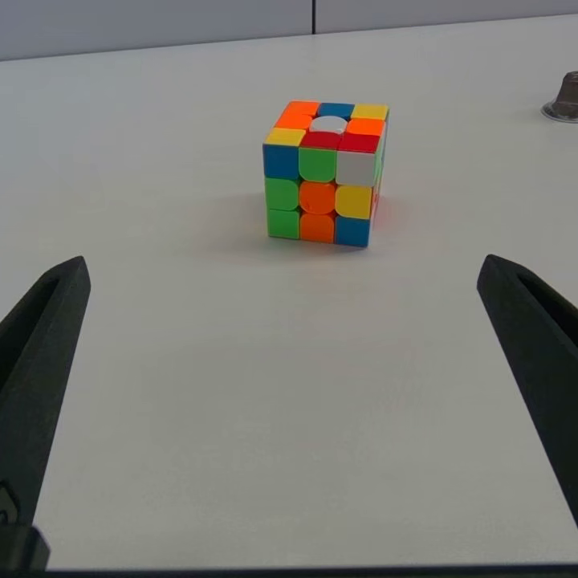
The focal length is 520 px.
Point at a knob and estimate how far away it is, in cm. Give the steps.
Position in the image: (570, 96)
Edges: (569, 72), (569, 122)
Apparent span = 122 − 72 = 50 px
Physical span ≈ 3.5 cm
Distance from the camera = focal length × physical span / apparent span = 520 × 3.5 / 50 = 36.4 cm
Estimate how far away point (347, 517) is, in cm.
17.3
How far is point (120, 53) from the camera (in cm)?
57.3
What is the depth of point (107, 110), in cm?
45.2
